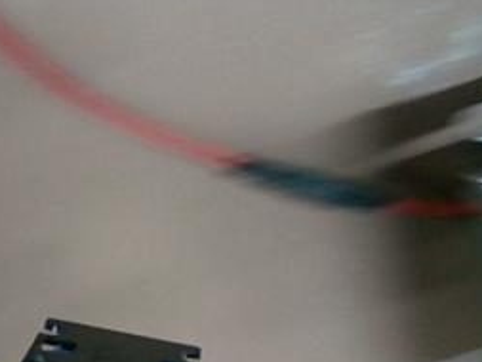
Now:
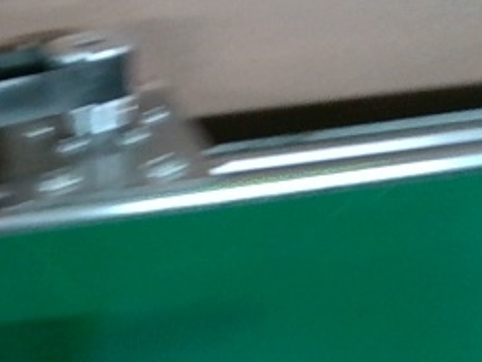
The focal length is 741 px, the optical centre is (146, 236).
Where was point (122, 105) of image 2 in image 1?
out of view
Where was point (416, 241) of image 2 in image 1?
out of view
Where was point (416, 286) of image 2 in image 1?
out of view
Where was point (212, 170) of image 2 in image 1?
out of view
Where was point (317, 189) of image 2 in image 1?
out of view
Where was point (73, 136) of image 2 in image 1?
out of view
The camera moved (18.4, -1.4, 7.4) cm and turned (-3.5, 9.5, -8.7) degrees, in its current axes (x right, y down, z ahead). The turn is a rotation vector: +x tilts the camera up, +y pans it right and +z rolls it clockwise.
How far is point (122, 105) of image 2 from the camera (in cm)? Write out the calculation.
Same point in image 1: out of view, so can't triangulate
Estimated depth ≈ 19.0 cm
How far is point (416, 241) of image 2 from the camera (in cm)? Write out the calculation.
Same point in image 1: out of view, so can't triangulate
Estimated depth ≈ 18.4 cm
